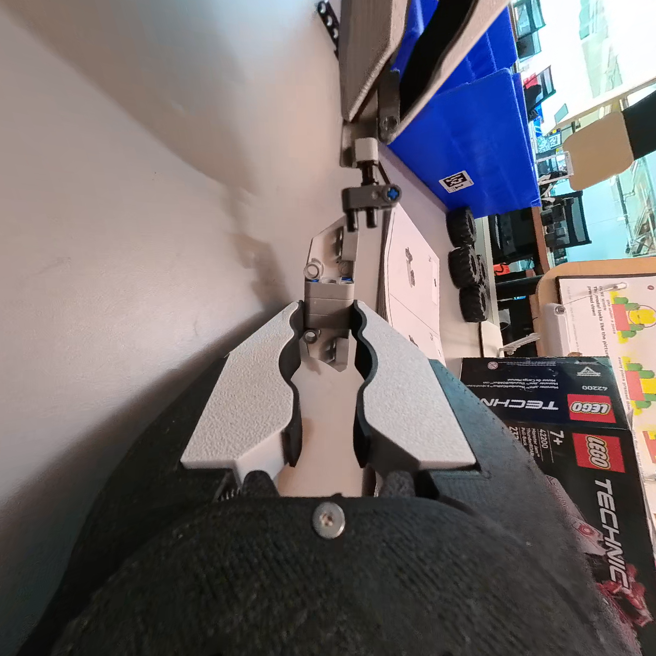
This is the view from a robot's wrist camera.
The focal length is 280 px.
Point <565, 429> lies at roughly two hundred fifty-five millimetres from the camera.
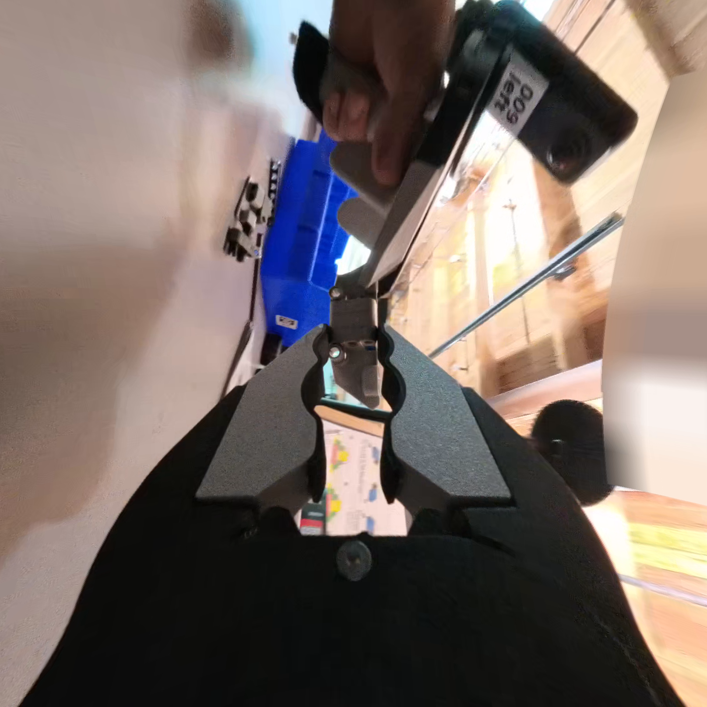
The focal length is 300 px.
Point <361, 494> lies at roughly five hundred eighty-four millimetres from the camera.
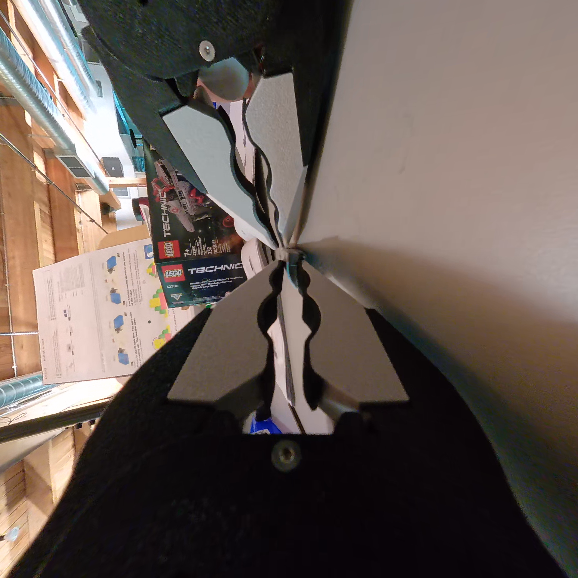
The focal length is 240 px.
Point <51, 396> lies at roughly three thousand one hundred fifty millimetres from the camera.
